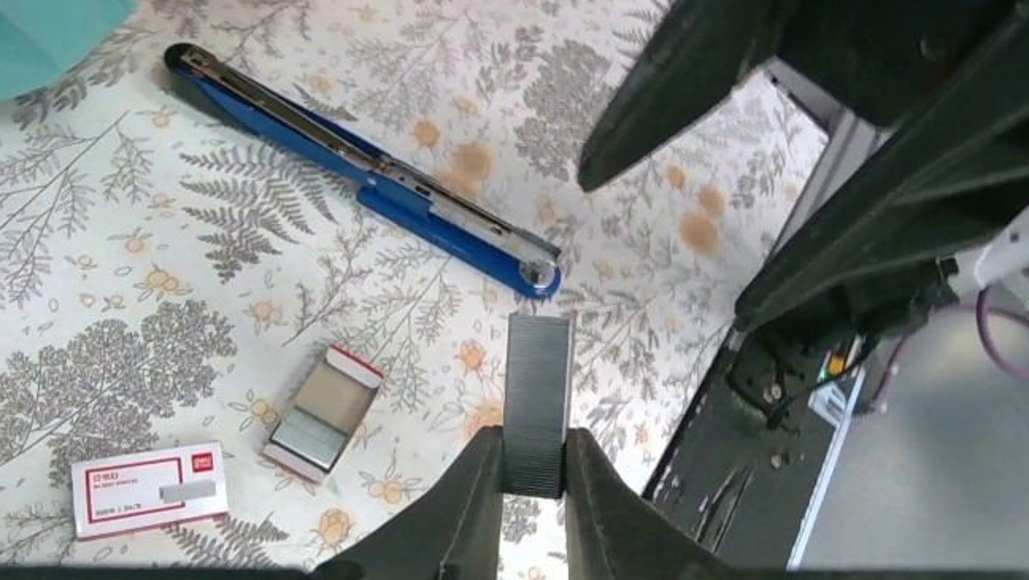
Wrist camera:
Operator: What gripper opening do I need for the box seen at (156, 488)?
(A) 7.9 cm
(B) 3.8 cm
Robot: (B) 3.8 cm
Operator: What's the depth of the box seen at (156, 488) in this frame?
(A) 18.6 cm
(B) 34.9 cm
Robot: (B) 34.9 cm
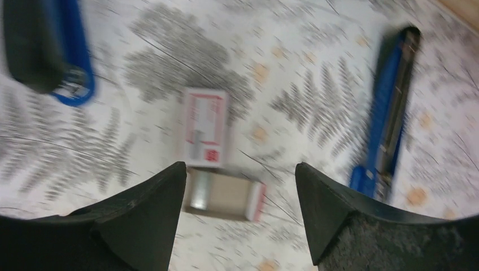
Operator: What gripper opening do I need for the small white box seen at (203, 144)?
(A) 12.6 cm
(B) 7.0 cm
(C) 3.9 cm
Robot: (C) 3.9 cm
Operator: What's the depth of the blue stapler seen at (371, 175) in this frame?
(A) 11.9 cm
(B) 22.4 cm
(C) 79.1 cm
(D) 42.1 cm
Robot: (B) 22.4 cm
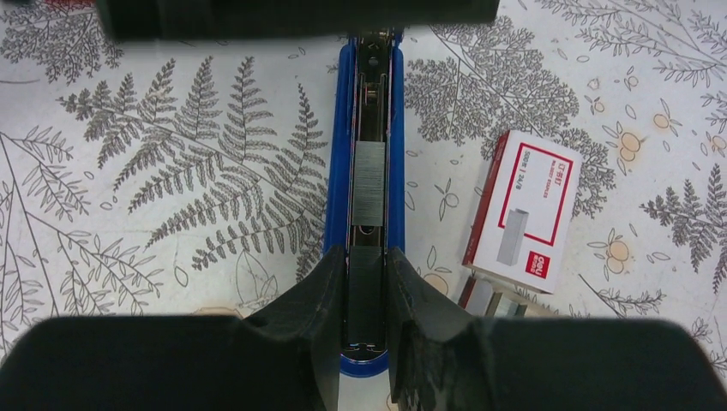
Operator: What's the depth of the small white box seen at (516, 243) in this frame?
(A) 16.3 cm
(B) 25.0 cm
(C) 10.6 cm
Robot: (A) 16.3 cm
